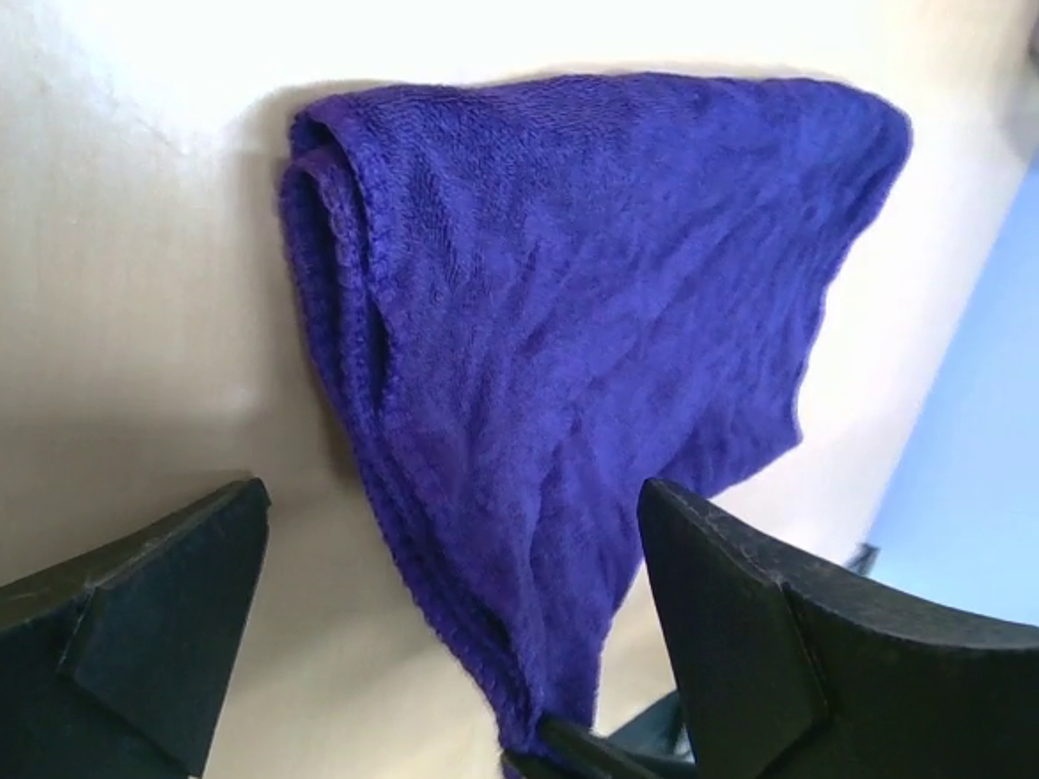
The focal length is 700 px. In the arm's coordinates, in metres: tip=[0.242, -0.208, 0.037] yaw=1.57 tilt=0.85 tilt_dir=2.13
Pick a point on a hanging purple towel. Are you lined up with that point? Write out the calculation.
Hanging purple towel: pixel (578, 322)
Spot straight below the gripper: (407, 469)
Error right in the picture ≈ 0.069 m
Error up in the picture ≈ 0.016 m
Picture right, in the arm's axes = (cos(yaw), sin(yaw)) = (cos(1.57), sin(1.57)) = (0.001, 1.000)
Picture up, in the arm's axes = (-sin(yaw), cos(yaw)) = (-1.000, 0.001)
Move = error right · picture right + error up · picture up = 0.069 · (0.001, 1.000) + 0.016 · (-1.000, 0.001) = (-0.016, 0.069) m
Goal = tip + move = (0.242, -0.208) + (-0.016, 0.069) = (0.226, -0.139) m
Length of the move = √((-0.016)² + 0.069²) = 0.071 m
Lined up (within 0.02 m)? 0.071 ≥ 0.02, so no
